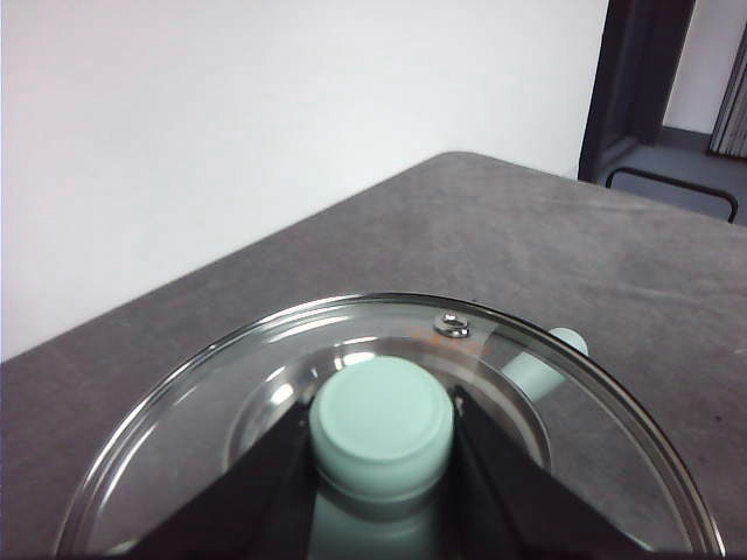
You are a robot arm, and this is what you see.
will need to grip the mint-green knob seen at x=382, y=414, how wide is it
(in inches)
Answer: 1.1 in
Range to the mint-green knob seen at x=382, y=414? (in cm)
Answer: 10.8 cm
